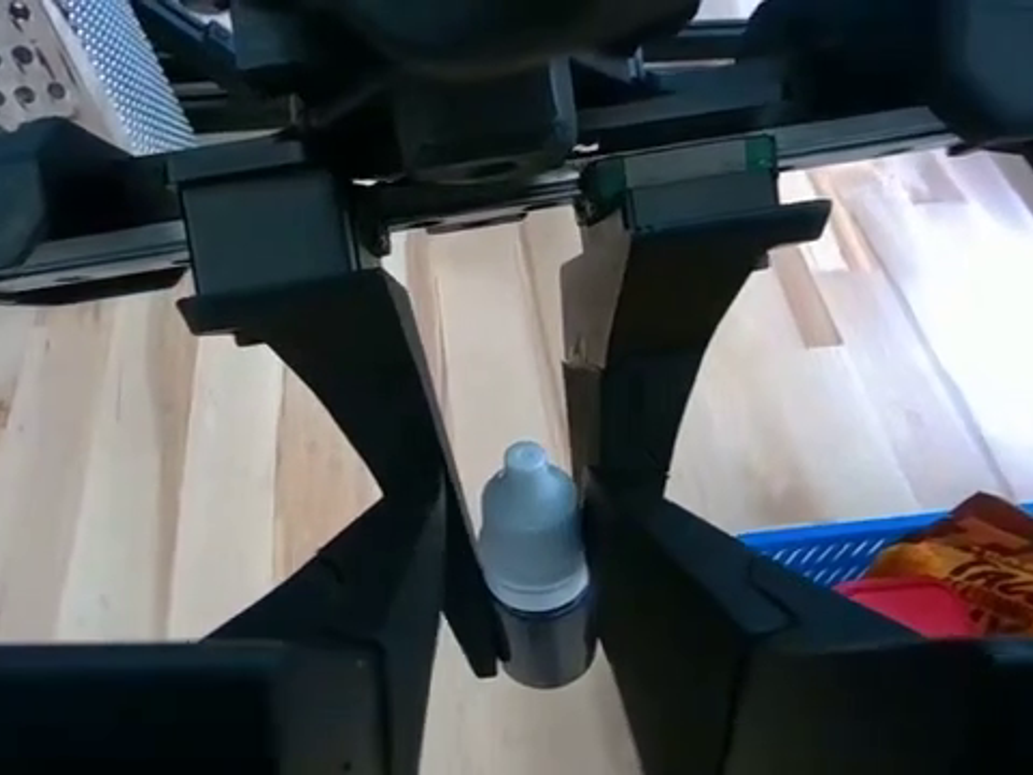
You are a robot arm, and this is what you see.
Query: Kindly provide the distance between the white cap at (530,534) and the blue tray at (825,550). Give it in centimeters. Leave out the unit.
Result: 20.9
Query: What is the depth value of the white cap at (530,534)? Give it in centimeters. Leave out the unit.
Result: 10.5
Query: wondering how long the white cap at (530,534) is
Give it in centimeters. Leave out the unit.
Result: 2.6
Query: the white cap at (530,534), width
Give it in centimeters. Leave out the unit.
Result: 1.5
